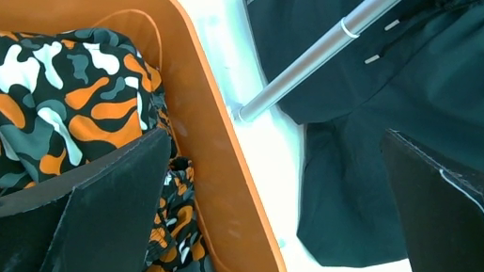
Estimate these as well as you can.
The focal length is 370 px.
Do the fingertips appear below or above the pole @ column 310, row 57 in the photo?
below
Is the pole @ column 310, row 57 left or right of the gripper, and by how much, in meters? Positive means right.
0.032
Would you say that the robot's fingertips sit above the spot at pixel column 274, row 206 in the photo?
yes
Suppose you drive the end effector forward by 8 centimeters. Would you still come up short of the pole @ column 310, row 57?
yes
